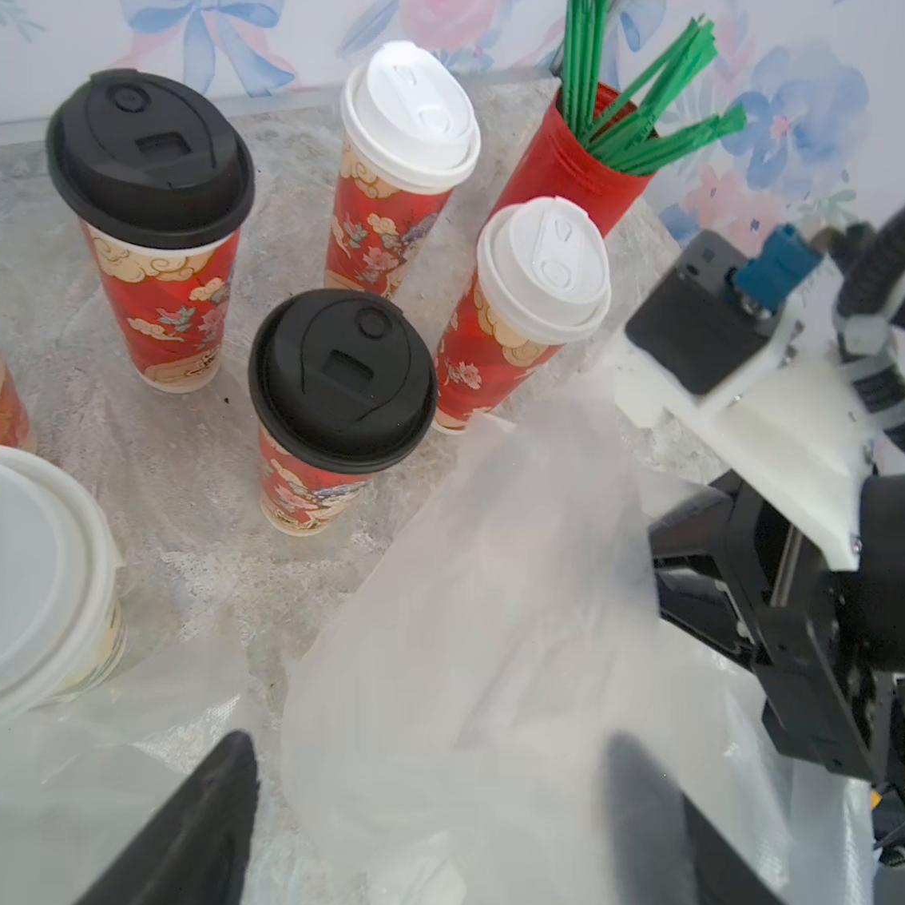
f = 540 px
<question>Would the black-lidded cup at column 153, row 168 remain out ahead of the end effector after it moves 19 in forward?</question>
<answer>Nope</answer>
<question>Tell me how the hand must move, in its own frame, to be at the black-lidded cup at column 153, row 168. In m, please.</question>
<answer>0.124 to the left / 0.084 up / 0.200 forward</answer>
